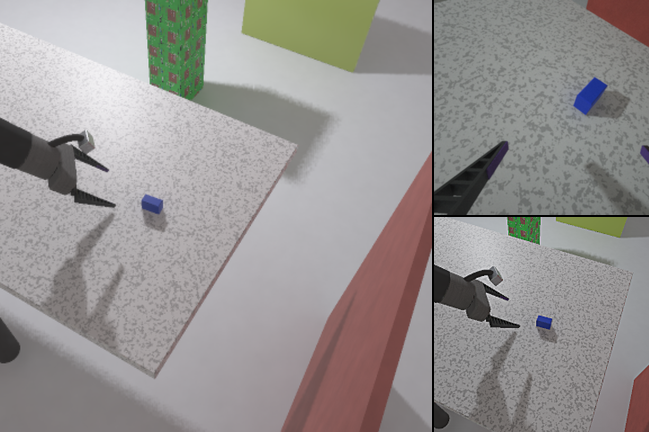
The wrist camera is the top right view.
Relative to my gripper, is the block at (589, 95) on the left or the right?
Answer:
right
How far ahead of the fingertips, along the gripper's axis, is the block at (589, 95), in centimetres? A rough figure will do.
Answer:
7cm
